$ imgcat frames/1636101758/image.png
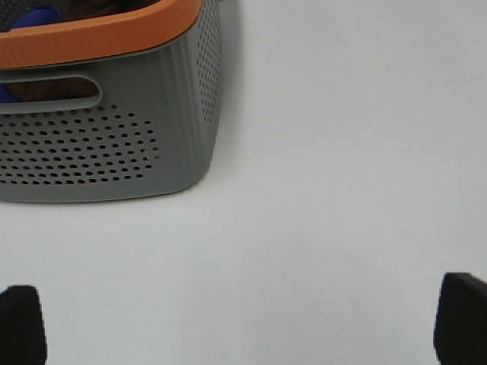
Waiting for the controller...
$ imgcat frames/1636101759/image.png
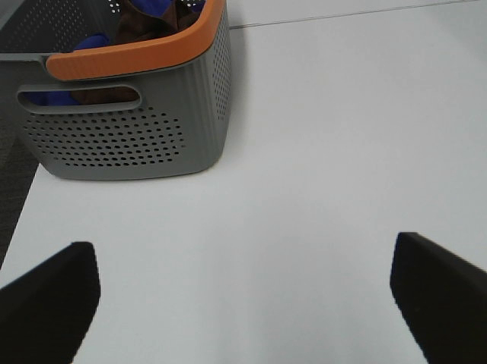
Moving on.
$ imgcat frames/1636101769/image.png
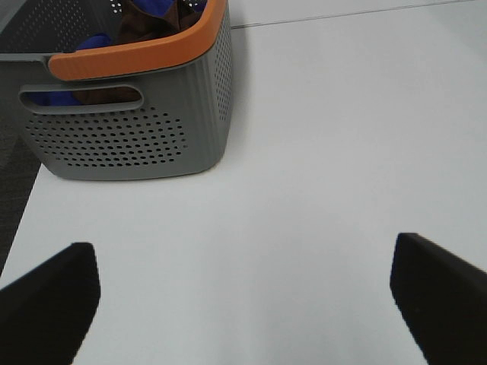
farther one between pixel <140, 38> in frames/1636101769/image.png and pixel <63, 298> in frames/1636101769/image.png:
Pixel <140, 38> in frames/1636101769/image.png
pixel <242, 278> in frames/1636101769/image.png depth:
37.9cm
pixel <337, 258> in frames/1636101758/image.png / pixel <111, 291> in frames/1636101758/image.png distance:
18.7cm
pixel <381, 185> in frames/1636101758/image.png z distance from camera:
46.3cm
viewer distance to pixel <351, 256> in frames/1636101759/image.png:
38.5cm
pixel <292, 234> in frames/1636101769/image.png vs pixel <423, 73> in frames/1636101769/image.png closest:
Pixel <292, 234> in frames/1636101769/image.png
